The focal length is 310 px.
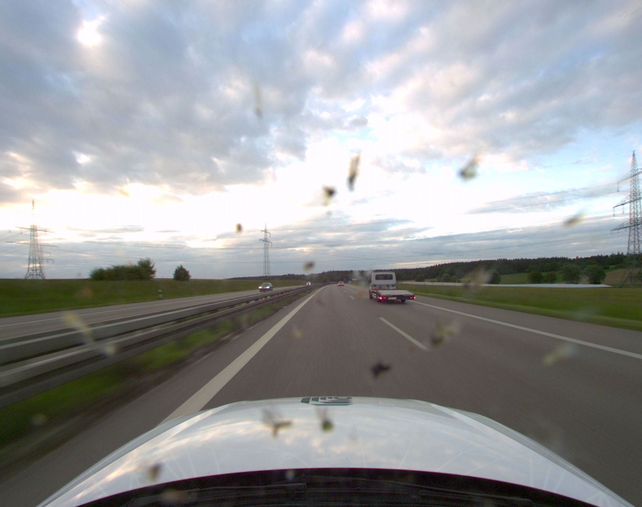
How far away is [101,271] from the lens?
42796 mm

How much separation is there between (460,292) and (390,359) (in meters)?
23.7

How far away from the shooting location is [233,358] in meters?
6.03

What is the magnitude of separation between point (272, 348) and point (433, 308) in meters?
11.6

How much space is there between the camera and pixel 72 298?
27.3 metres

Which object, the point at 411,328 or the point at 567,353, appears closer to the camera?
the point at 567,353

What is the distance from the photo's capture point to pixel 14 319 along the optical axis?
17.1 metres

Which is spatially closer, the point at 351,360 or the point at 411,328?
the point at 351,360

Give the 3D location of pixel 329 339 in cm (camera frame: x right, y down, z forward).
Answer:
(23, 223, 805)

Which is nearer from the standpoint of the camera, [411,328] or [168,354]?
[168,354]

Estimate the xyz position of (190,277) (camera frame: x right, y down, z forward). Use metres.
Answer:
(-27.73, 5.22, 66.46)

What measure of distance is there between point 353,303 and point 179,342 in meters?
14.5

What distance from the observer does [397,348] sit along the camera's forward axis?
6.80 metres

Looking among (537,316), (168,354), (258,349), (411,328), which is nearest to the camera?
(168,354)

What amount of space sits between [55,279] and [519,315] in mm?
43145

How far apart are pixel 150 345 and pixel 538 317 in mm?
13340

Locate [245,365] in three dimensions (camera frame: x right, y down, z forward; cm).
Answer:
(-140, 205, 566)

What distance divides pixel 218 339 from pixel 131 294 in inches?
1317

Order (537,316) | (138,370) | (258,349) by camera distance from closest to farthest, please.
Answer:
(138,370) → (258,349) → (537,316)

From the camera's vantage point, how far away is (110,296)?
105 ft

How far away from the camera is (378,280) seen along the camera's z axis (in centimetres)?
2347

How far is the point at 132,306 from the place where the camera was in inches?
990

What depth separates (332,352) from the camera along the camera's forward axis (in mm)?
6478
